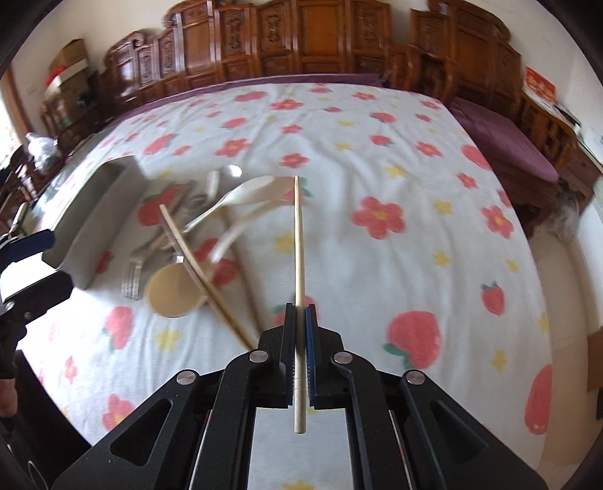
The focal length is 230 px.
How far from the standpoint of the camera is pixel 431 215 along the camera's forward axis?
0.223 meters

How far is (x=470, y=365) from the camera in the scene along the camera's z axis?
138 millimetres

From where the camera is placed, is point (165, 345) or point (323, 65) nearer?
point (165, 345)

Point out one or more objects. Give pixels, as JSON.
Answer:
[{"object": "pale chopstick", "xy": [299, 233]}, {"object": "purple-cushioned bench", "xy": [504, 147]}, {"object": "empty metal tray", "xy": [101, 210]}]

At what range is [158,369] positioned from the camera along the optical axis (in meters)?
0.156

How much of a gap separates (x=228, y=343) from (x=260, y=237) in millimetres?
104

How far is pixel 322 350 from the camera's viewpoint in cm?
8.6

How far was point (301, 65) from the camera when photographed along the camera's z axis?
0.897 meters

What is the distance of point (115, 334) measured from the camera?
17.2cm

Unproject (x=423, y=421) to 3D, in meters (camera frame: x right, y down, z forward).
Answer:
(0.035, 0.047, 0.045)

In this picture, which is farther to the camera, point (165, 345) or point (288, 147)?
point (288, 147)

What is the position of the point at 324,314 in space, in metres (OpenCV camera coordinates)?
(0.019, 0.047, 0.177)

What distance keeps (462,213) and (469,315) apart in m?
0.128

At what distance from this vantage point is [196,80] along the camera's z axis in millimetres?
1003

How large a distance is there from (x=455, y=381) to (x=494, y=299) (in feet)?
0.302

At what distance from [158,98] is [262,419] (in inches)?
70.14

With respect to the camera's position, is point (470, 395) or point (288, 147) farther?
point (288, 147)

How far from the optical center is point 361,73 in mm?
874
